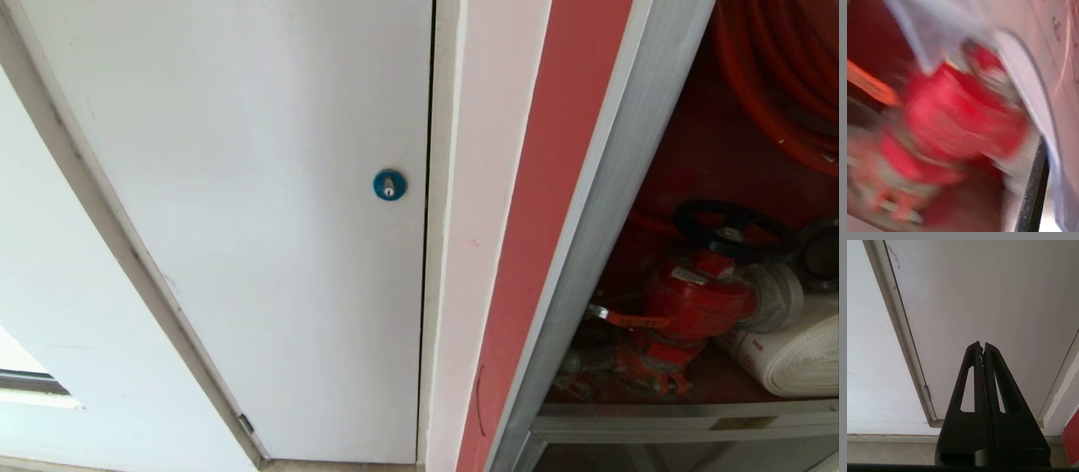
Distance from camera: which is greater, the point at column 938, row 101 or the point at column 877, row 36?
the point at column 877, row 36
Camera distance of the valve near column 961, row 116? Use centimetres.
~38.2 centimeters
how far away is the valve near column 961, row 116 from the point at column 919, row 200
Use centimetres.
~14.3 centimeters
dist the point at column 877, row 36 to the point at column 1027, row 128? Use centimetres.
~17.2 centimeters
Depth of the point at column 919, row 200 from the viewer? Use centimetres.
~48.4 centimeters
What depth would a depth sensor at the camera report for the point at column 1013, row 141? Use centimetres.
~40.1 centimeters
Would you say the point at column 890, row 191 sits under 100 centimeters away from the camera?
yes
